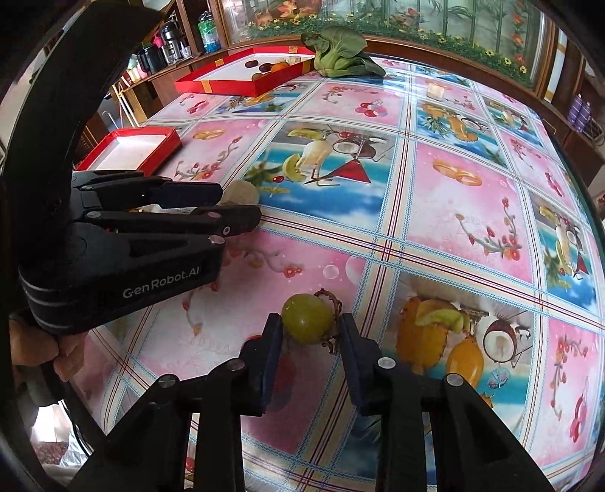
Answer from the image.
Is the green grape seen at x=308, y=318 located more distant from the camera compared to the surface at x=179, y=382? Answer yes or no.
yes
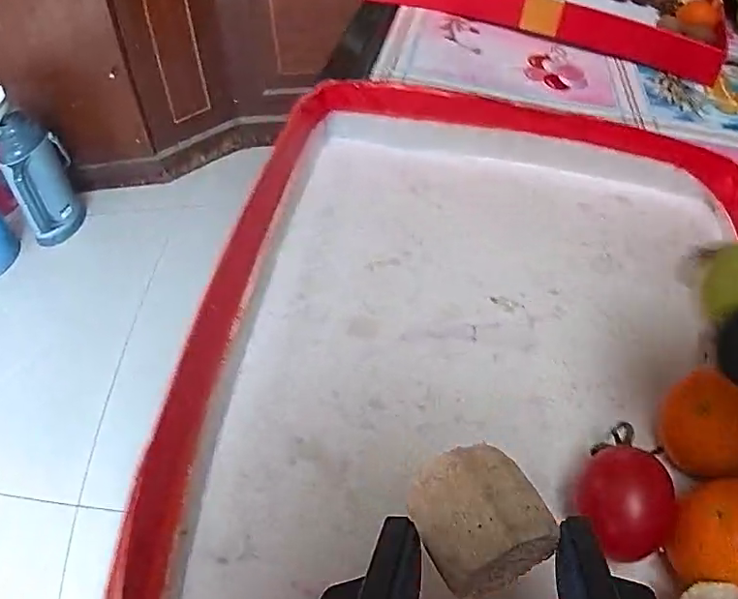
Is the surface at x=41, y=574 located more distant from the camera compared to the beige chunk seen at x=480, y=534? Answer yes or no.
yes
